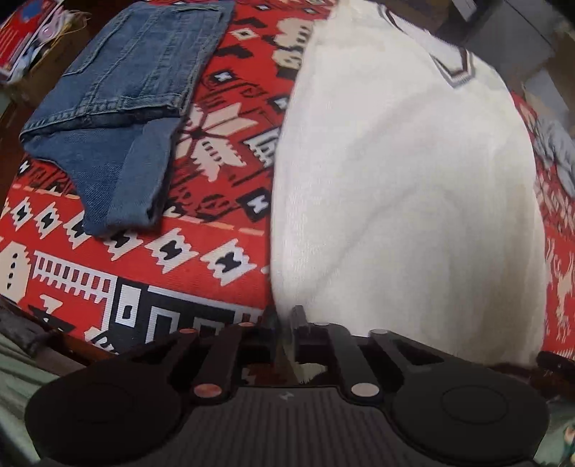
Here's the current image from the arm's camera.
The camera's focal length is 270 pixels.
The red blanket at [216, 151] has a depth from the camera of 203 mm.
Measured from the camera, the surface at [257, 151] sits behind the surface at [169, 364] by 141 mm.
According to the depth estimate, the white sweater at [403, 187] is 206 mm from the camera.
